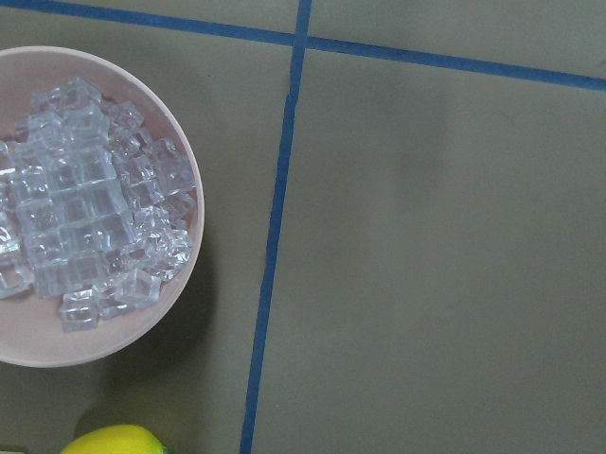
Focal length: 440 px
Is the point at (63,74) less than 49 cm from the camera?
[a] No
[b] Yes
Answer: [b]
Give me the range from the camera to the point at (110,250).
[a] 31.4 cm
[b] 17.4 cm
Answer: [a]
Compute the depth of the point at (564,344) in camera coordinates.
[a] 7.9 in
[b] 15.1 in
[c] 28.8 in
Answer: [b]
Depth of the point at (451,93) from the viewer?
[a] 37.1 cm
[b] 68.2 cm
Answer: [a]
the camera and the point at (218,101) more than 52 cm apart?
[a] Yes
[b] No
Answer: [b]
